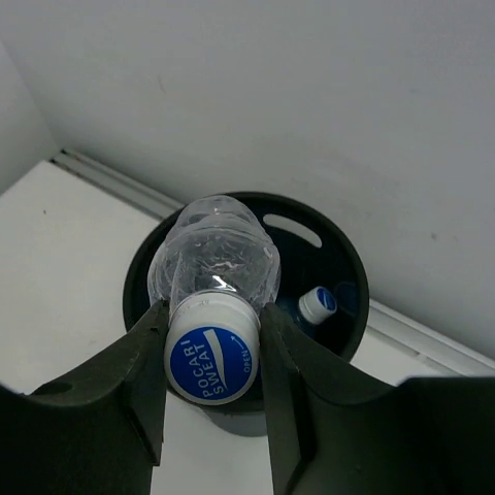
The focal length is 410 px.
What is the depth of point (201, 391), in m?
0.12
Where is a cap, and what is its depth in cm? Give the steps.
Position in the image: (211, 344)
Opposite edges: (210, 404), (213, 291)
Span in the image = √((213 - 210)² + (404 - 291)²) = 113 px
Physical span ≈ 3.5 cm
Distance = focal length × physical span / span in the image = 410 × 3.5 / 113 = 12.7 cm
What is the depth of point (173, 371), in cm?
12.2
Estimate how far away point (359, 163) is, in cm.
44.3
